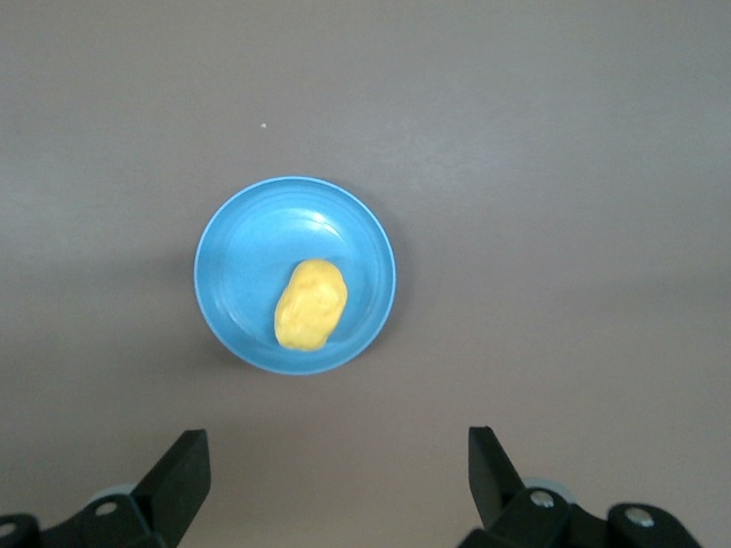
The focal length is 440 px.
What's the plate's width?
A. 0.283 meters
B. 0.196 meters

B

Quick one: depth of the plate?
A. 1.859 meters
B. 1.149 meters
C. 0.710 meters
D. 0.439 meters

D

